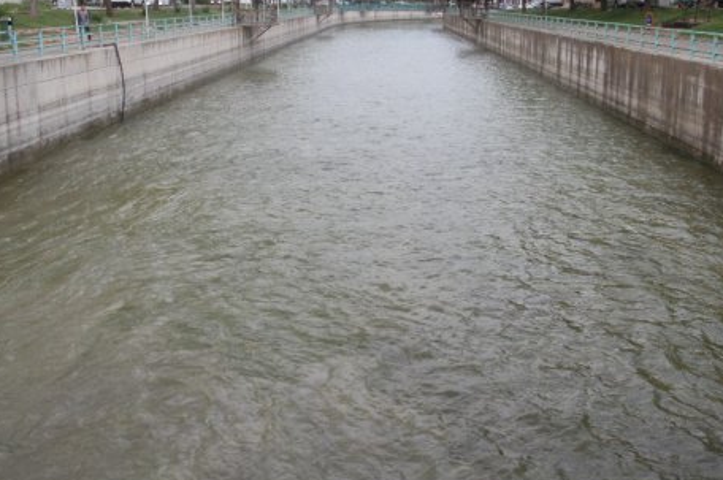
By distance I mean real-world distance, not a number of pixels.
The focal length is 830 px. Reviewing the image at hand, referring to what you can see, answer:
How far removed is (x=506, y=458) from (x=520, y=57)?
48.2 metres

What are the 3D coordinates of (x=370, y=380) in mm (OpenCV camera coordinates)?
(106, 1686, 10051)

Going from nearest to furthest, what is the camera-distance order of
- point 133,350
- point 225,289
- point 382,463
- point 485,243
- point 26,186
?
1. point 382,463
2. point 133,350
3. point 225,289
4. point 485,243
5. point 26,186

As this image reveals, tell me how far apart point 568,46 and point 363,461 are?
35163mm

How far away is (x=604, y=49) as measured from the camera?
33.6 meters

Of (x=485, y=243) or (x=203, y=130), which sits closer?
(x=485, y=243)

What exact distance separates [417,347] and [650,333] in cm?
328

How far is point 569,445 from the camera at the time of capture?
8807 millimetres

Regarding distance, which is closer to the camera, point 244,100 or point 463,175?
point 463,175

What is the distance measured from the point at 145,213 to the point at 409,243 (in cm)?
575

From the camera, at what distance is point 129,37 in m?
33.3

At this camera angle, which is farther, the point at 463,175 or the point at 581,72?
the point at 581,72

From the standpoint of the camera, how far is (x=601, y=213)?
17.5 m

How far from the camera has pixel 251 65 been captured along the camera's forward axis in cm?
5544

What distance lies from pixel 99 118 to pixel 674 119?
18.7 meters

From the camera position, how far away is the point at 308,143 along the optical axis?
2540cm

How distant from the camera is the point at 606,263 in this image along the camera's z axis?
14.3 meters

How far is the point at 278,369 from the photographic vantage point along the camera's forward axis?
1031 cm

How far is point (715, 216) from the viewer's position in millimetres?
16992

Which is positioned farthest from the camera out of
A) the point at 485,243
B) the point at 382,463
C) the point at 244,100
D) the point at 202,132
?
the point at 244,100

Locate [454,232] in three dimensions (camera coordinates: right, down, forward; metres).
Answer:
(1.80, -0.16, 16.12)

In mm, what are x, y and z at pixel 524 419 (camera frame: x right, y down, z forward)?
(1807, 1986, 9319)

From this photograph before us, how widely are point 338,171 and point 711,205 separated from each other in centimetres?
889
